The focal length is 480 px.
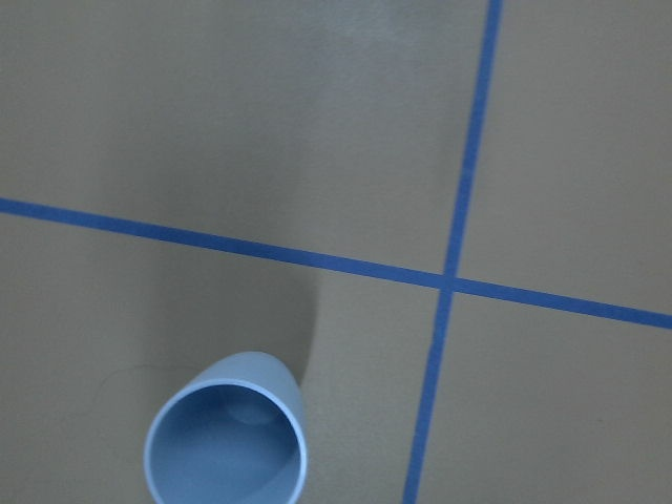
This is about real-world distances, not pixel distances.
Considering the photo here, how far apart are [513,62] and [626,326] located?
0.204 metres

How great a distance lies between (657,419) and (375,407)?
207 millimetres

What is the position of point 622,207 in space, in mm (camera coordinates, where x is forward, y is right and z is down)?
(344, 203, -31)

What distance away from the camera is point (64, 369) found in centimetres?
33.8

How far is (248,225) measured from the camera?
33.7 cm

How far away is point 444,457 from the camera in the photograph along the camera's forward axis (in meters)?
0.348

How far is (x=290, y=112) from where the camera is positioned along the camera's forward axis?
33.5 centimetres

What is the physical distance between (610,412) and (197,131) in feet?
1.165

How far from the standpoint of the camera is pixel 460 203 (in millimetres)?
341

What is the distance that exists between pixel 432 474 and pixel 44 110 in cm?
37.1

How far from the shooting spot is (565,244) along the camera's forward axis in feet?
1.128

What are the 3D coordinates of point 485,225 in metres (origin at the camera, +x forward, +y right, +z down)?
(0.342, 0.105, -0.018)

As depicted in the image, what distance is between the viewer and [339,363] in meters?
0.343

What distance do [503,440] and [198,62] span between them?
34.2 cm

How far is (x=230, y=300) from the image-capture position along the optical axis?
339 mm

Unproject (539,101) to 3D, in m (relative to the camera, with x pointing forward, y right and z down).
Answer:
(0.339, 0.142, -0.104)

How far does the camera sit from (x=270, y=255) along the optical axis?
1.109ft

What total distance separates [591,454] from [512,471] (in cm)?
5.9
